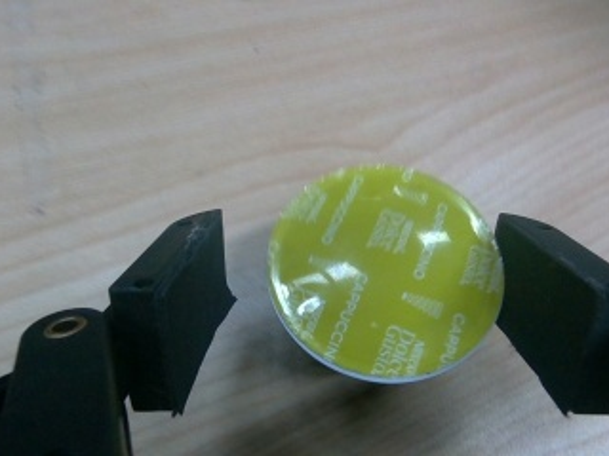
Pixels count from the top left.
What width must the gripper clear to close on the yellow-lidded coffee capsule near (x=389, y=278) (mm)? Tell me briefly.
Side to side, the width of the yellow-lidded coffee capsule near (x=389, y=278) is about 49 mm.

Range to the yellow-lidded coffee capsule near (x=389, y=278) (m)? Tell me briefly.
Along the camera's viewing axis, the yellow-lidded coffee capsule near (x=389, y=278) is 0.086 m out.

